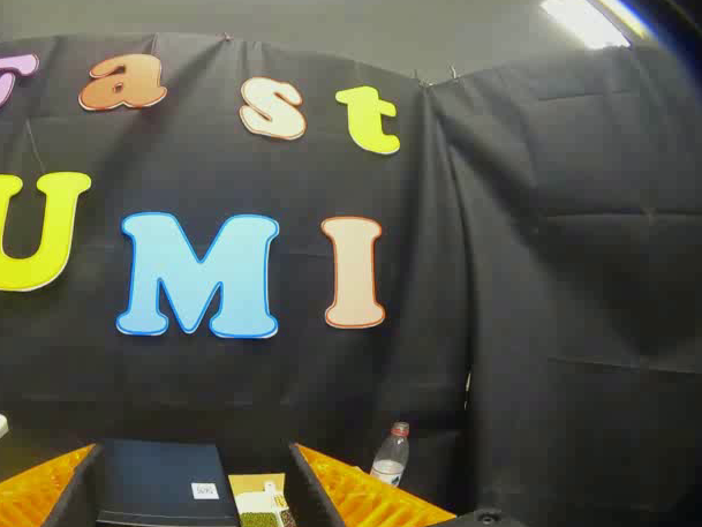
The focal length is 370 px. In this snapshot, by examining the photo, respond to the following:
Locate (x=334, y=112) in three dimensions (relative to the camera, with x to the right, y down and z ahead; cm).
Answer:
(-0.9, -48.2, 97.3)

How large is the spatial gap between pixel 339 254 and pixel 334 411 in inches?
16.48

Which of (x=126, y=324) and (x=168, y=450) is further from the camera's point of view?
(x=126, y=324)

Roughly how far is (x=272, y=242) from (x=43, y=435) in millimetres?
710

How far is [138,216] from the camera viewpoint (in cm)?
67.1

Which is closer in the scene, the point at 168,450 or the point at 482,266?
the point at 168,450

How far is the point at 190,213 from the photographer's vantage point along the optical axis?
72.8 centimetres

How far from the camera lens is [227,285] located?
738 millimetres

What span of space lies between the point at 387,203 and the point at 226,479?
81.1 centimetres

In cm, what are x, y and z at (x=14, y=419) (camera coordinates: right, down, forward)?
(-66.1, 37.5, 45.9)

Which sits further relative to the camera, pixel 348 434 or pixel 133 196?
pixel 348 434

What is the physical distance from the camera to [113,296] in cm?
62.0

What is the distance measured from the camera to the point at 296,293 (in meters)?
0.810

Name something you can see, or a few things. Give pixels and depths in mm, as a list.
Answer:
- toaster oven [155,517]: 238 mm

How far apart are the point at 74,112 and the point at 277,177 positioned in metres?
0.528

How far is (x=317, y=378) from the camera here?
804 mm

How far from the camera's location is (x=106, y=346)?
0.596m

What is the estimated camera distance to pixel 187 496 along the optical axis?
29.2cm
